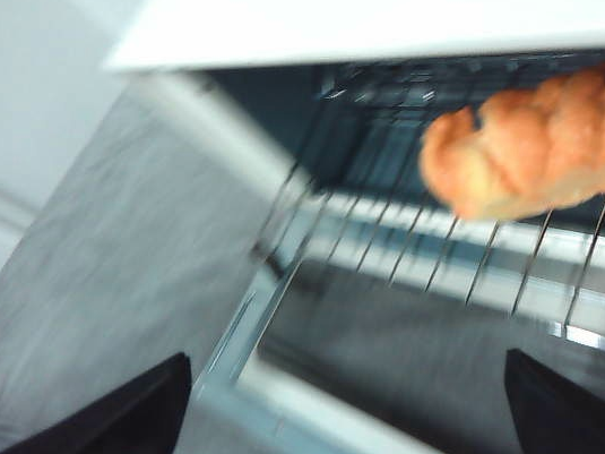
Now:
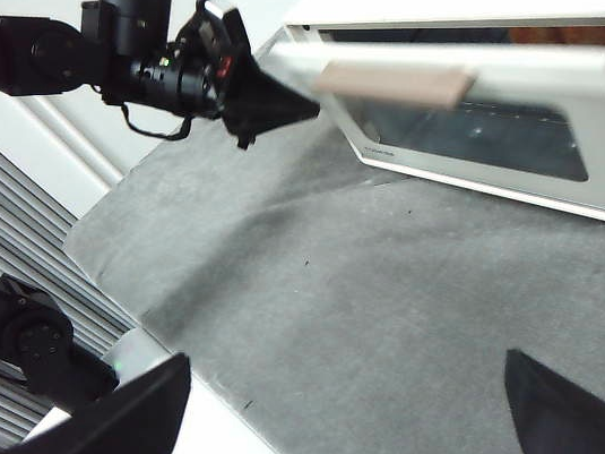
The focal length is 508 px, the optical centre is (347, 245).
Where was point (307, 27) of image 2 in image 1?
[152, 69]
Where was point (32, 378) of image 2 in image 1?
out of view
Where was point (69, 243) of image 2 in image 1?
out of view
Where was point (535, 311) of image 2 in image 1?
hidden
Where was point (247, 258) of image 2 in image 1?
hidden
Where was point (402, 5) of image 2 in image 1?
[283, 25]
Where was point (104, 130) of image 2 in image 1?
[3, 176]
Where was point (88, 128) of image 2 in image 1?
out of view
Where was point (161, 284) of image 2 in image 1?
hidden
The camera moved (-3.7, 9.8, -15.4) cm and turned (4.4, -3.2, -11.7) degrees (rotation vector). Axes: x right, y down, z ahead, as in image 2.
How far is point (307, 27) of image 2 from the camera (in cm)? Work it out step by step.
Match in image 1: (152, 69)
Lens distortion: small
With the camera's turn undone = (152, 69) rotated by (-4.4, 3.2, 11.7) degrees = (222, 83)
Parallax in x = 222 − 307 = -85 px
Pixels from centre = 222 − 347 = -125 px
Depth = (focal length × move right − pixels from centre × move ahead) ÷ parallax = (508 × (-3.7) − (-125) × (-15.4)) ÷ (-85) = (-1879.6 − 1925) ÷ (-85) = -3804.6 ÷ (-85) = 44.8 cm
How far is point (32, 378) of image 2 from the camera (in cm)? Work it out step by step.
Match in image 1: out of view, so can't triangulate
Depth ≈ 48.6 cm
